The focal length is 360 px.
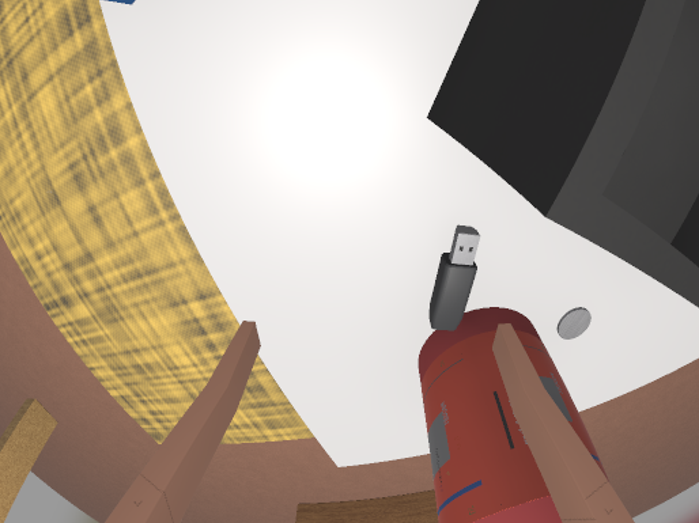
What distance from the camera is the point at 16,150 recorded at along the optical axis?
0.370 feet

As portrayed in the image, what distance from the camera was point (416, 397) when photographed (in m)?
0.17

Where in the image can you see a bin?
(694, 144)

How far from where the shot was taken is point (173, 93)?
104 millimetres

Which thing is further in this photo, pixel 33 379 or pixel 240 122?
pixel 33 379

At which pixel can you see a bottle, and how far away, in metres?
(492, 458), 0.086 metres

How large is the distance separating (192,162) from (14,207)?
0.12 metres

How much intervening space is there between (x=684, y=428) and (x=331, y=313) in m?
2.73

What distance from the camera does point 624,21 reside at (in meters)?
0.02

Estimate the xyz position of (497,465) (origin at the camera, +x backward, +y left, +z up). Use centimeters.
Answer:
(-8.4, -4.1, -5.7)

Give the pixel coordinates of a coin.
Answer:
[574,323]

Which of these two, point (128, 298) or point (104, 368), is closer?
point (128, 298)

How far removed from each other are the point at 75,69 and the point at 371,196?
0.420ft

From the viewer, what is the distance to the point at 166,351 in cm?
16.4

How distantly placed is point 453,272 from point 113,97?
0.14 metres

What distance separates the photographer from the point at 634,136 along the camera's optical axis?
0.10 m

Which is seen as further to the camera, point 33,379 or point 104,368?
point 33,379

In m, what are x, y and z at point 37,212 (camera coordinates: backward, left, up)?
(-0.128, 0.152, 0.023)

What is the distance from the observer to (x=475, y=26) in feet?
0.27

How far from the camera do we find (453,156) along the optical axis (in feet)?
0.37

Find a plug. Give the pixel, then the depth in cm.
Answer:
(454, 280), 12.4 cm
